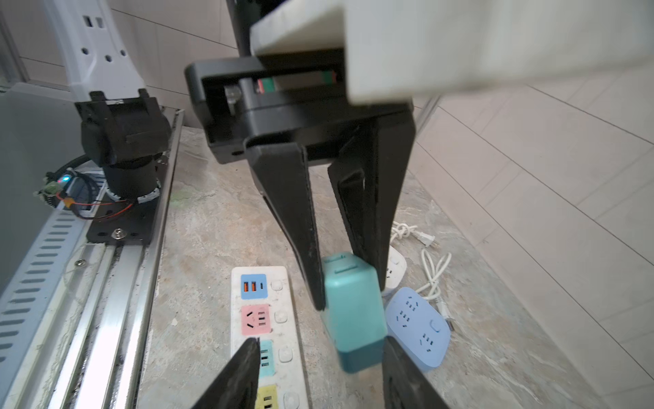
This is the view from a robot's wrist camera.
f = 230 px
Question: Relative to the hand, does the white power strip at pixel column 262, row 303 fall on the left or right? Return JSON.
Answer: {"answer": "left"}

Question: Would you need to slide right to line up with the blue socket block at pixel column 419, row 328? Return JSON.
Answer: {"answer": true}

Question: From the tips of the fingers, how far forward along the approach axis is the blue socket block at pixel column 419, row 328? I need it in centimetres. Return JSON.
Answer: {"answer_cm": 17.9}

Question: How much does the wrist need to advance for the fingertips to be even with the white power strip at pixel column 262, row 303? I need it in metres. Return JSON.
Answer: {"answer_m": 0.161}

